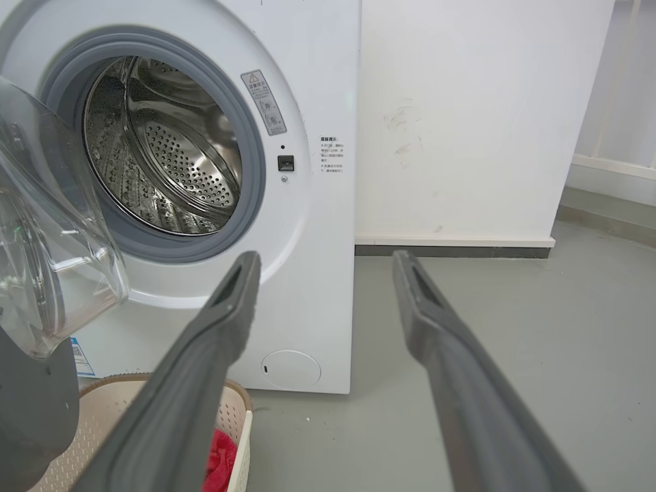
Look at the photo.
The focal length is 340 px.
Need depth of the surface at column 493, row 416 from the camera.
6.2cm
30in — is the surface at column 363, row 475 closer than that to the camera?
yep
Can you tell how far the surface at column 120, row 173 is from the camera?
75.6cm
